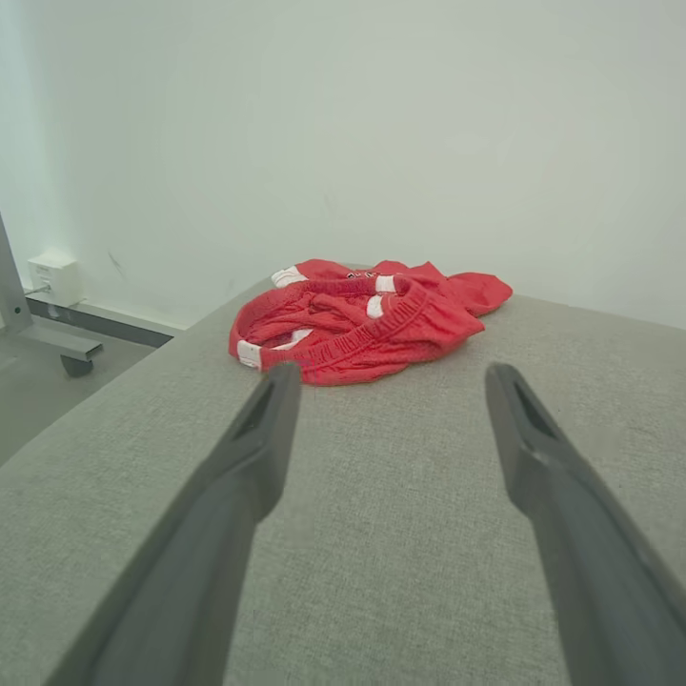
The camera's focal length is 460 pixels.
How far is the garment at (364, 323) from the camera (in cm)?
36.8
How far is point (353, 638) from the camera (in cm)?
20.1
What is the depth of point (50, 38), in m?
0.751
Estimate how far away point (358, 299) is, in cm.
41.3
